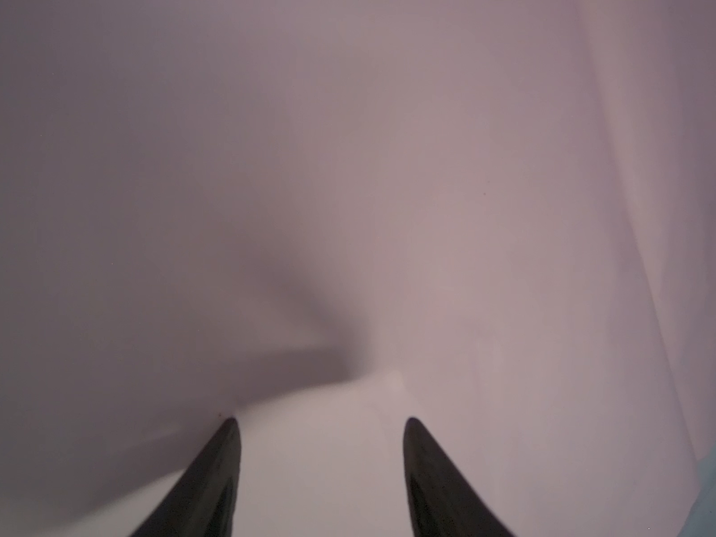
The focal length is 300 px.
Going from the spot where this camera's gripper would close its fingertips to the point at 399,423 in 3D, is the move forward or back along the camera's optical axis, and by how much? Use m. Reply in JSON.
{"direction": "forward", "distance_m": 0.031}

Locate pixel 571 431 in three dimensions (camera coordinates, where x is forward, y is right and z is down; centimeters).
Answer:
(19.6, 12.4, 9.0)

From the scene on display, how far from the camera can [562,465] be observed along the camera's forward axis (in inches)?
7.85

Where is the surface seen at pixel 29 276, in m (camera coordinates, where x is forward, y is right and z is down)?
(0.059, -0.073, 0.002)

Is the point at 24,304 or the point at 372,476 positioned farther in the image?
the point at 372,476

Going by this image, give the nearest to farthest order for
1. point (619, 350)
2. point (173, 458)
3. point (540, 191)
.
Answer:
point (173, 458) < point (540, 191) < point (619, 350)

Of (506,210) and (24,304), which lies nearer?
(24,304)

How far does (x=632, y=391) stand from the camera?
0.226 m

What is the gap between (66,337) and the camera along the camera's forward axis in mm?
65

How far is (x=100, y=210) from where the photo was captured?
0.064m

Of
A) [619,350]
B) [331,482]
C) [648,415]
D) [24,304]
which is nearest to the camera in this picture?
[24,304]

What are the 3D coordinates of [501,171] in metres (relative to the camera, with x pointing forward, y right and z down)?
(0.123, 0.054, -0.035)

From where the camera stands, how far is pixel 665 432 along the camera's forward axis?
273 mm

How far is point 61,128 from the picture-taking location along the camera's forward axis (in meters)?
0.057

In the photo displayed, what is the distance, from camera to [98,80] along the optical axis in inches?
2.32

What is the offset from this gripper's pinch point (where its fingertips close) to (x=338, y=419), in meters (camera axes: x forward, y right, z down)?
(0.016, 0.004, 0.001)

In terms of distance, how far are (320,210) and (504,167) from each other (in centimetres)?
7.8

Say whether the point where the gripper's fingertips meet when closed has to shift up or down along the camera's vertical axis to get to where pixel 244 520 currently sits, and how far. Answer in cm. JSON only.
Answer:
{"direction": "down", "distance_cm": 2.9}

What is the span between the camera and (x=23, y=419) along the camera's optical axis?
64mm

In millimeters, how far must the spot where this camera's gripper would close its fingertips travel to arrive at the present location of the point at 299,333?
31

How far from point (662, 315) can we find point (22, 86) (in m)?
0.321

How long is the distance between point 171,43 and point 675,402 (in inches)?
15.12

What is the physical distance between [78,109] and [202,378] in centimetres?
6.8

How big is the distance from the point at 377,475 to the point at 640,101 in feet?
0.661

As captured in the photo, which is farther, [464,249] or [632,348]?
[632,348]

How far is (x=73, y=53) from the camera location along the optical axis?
0.056m

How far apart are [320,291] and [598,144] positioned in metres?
0.145
